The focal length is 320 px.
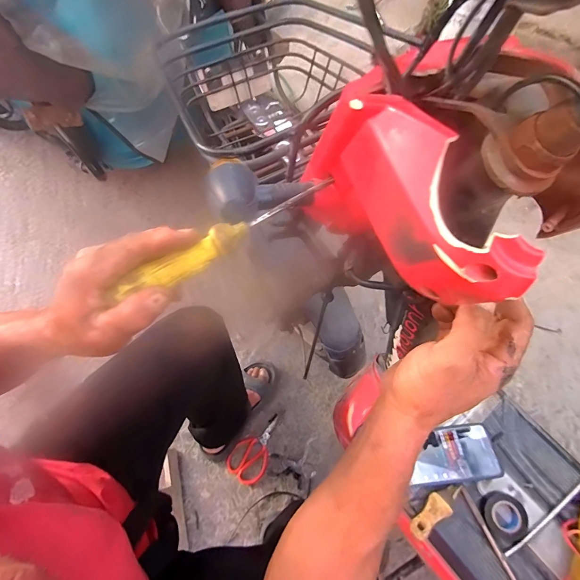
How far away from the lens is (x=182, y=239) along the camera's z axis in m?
0.24

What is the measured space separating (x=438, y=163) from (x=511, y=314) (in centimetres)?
14.8

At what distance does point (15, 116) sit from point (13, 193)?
314mm

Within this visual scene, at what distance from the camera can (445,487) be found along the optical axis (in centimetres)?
48.2

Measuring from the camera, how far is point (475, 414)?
0.53 meters

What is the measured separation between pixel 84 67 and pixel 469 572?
1073 millimetres

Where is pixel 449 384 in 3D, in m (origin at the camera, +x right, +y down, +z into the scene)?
(0.111, 0.065, 0.219)

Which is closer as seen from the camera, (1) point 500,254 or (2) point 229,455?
(1) point 500,254

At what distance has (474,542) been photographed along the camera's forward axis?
475 millimetres

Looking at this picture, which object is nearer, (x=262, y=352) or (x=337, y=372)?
(x=337, y=372)

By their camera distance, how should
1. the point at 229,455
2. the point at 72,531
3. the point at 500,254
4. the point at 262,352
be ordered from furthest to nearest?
the point at 262,352
the point at 229,455
the point at 72,531
the point at 500,254

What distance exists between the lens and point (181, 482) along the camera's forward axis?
0.84 m

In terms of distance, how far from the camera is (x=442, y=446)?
50.7cm

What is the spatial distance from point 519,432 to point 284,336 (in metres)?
0.63

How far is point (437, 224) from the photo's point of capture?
16.1 cm

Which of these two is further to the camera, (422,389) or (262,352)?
(262,352)

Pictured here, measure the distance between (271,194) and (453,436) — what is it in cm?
49.1

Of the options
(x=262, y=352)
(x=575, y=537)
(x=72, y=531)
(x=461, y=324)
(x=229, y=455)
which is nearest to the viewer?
(x=461, y=324)

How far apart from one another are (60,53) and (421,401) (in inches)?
30.92

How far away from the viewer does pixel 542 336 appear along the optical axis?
95.8cm

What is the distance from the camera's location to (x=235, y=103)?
1.727 feet

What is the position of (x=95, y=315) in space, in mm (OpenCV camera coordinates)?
(-142, 19, 230)

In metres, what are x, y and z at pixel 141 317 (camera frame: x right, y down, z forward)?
(-0.108, 0.020, 0.229)
